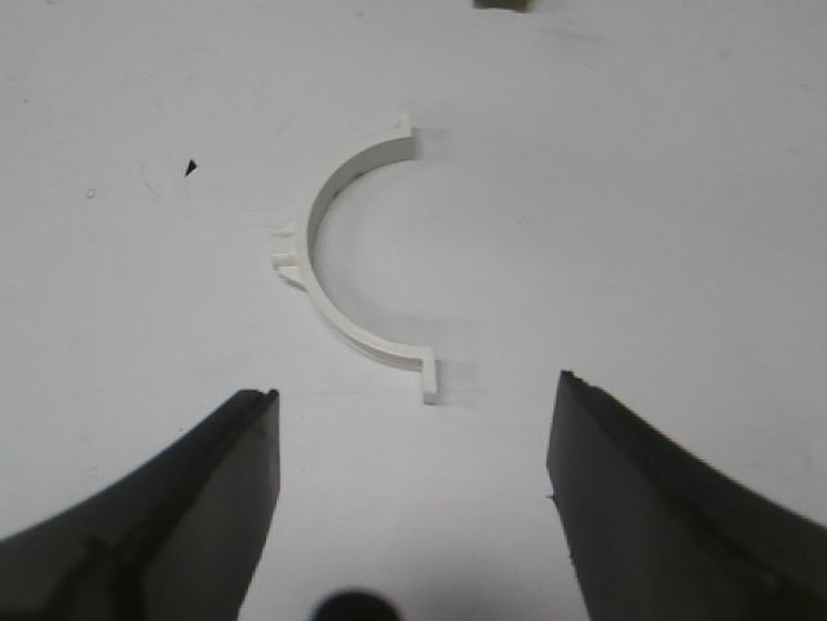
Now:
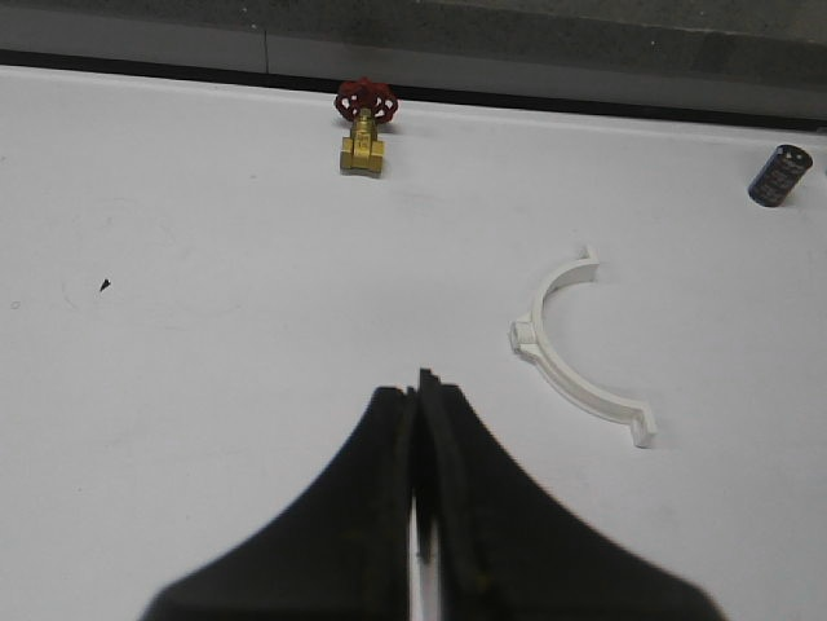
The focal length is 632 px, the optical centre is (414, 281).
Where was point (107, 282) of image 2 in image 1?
[193, 164]
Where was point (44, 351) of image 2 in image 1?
[128, 252]
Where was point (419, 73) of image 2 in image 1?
out of view
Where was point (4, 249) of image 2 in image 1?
[73, 119]
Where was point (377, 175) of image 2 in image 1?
[523, 7]
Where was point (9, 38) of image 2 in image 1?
out of view
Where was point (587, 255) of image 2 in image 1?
[820, 125]
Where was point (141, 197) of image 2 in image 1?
[225, 46]
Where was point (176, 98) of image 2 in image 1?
out of view
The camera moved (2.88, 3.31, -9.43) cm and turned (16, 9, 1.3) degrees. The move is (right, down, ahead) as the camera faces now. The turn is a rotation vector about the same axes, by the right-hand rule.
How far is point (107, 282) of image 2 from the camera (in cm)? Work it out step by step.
In image 1: (193, 164)
Lens distortion: small
Corrected for the turn = (193, 164) rotated by (-16, -9, -1.3) degrees = (76, 347)
Disparity in y = 347 - 282 = 65 px
Pixels from centre = 347 - 281 = 66 px
Depth = (focal length · move down - pixels from centre · move ahead) / disparity = (632 · 3.31 - 66 · (-9.43)) / 65 = (2091.92 - (-622.38)) / 65 = 2714.3 / 65 = 41.8 cm
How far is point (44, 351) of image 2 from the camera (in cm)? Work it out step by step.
In image 1: (128, 252)
Lens distortion: small
Corrected for the turn = (128, 252) rotated by (-16, -9, -1.3) degrees = (-12, 446)
Disparity in y = 446 - 351 = 95 px
Pixels from centre = 446 - 281 = 165 px
Depth = (focal length · move down - pixels from centre · move ahead) / disparity = (632 · 3.31 - 165 · (-9.43)) / 95 = (2091.92 - (-1555.95)) / 95 = 3647.87 / 95 = 38.4 cm
